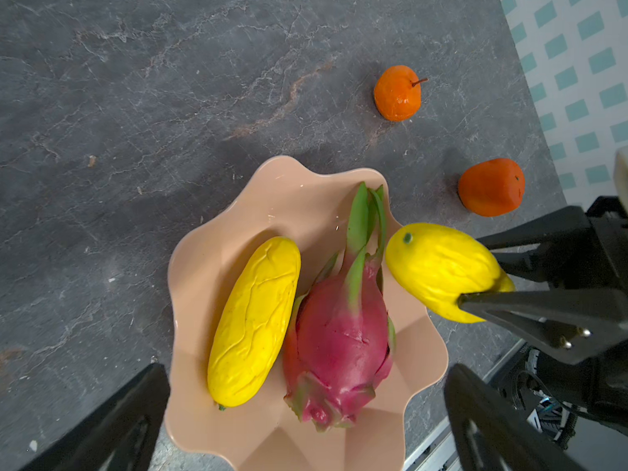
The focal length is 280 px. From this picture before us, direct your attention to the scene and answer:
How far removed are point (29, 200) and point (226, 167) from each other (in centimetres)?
14.8

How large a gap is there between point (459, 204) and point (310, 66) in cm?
27.6

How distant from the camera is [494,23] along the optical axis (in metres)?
0.524

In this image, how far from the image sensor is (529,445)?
0.215ft

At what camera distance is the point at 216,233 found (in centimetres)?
20.5

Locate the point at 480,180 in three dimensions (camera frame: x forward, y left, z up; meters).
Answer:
(0.383, -0.224, 0.070)

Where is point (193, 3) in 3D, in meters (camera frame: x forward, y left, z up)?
(0.265, 0.122, 0.218)

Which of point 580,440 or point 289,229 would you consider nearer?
point 289,229

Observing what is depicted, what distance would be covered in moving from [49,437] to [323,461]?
200 mm

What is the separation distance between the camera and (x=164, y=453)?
221 millimetres

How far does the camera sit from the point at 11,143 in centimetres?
19.4

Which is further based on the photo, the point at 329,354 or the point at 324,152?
the point at 324,152

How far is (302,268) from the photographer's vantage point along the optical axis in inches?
11.17

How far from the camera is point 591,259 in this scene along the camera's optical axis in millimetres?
194

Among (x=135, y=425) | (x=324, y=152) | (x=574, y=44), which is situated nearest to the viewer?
(x=135, y=425)

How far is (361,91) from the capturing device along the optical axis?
35.4cm

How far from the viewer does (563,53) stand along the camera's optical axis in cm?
53.2

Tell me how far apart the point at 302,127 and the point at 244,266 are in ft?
0.529

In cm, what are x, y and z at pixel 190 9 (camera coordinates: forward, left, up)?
(26.3, 12.4, 21.0)

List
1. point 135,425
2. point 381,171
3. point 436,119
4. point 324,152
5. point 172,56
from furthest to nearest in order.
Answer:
1. point 436,119
2. point 381,171
3. point 324,152
4. point 172,56
5. point 135,425

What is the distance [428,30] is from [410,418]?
0.507 metres

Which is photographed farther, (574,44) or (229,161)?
(574,44)

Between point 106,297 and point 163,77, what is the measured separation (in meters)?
0.187
